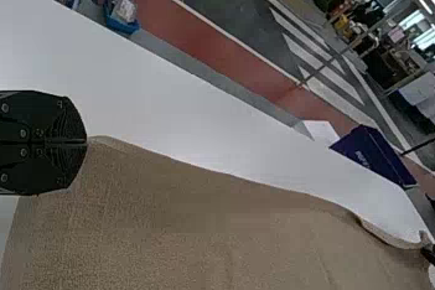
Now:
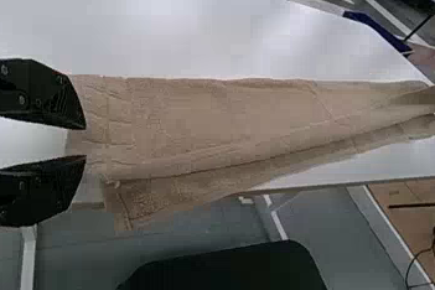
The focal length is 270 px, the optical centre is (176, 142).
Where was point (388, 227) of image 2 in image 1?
out of view
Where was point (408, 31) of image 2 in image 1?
[407, 146]
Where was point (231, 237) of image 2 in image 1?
out of view
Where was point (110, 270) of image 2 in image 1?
out of view
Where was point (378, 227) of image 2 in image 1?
out of view
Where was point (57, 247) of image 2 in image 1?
out of view
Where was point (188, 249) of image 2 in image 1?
out of view
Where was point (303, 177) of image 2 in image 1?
out of view
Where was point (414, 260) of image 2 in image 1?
out of view
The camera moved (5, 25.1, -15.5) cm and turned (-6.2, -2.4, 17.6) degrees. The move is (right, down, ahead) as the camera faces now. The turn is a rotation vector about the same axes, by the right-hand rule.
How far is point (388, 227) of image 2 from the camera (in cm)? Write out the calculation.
Match in image 1: out of view, so can't triangulate
Estimated depth: about 140.8 cm
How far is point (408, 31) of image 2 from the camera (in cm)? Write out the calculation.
Match in image 1: (407, 146)
Lens distortion: small
With the camera's turn undone = (407, 146) rotated by (6.2, 2.4, -17.6) degrees = (417, 41)
Disparity in y = 41 - 31 = 10 px
Pixels from centre = 41 - 142 = -101 px
Depth = (focal length * move down - pixels from centre * move ahead) / disparity = (270 * 25.1 - (-101) * (-15.5)) / 10 = (6777 - 1565.5) / 10 = 5211.5 / 10 = 521.1 cm
